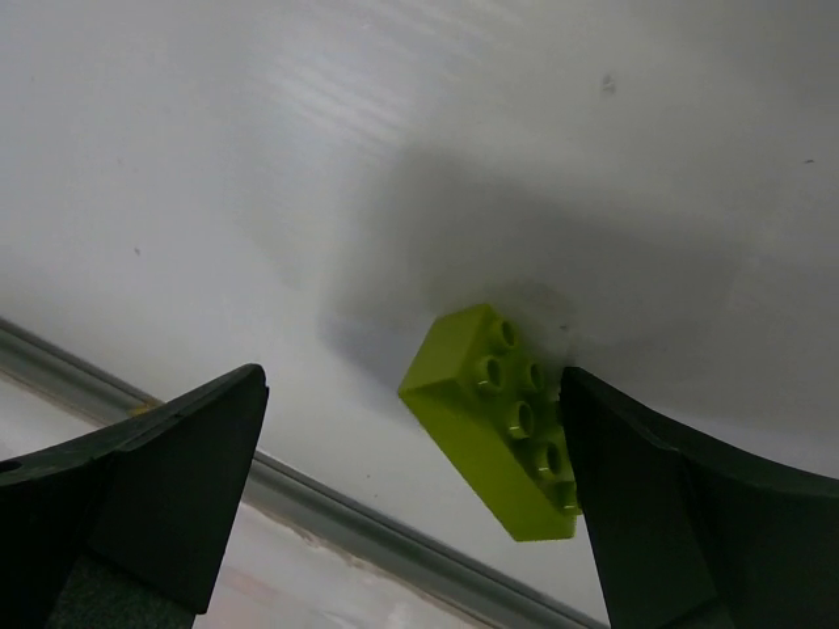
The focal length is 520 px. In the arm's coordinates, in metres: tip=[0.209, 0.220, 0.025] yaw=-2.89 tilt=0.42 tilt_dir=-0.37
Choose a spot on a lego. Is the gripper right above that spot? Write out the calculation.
Lego: at (479, 393)
Spot straight below the gripper: (428, 346)
Error right in the picture ~ 0.024 m
Error up in the picture ~ 0.016 m (measured in the arm's xy plane; from this camera angle, the point appears below the landing spot)
Picture right, in the arm's axes = (cos(yaw), sin(yaw)) = (cos(-2.89), sin(-2.89)) = (-0.969, -0.249)
Picture up, in the arm's axes = (-sin(yaw), cos(yaw)) = (0.249, -0.969)
Move = error right * picture right + error up * picture up = 0.024 * (-0.969, -0.249) + 0.016 * (0.249, -0.969) = (-0.019, -0.021) m
Goal = tip + move = (0.209, 0.220) + (-0.019, -0.021) = (0.190, 0.199) m
Distance to move = sqrt((-0.019)**2 + (-0.021)**2) = 0.028 m
Lined up (within 0.02 m)? 0.028 >= 0.02, so no
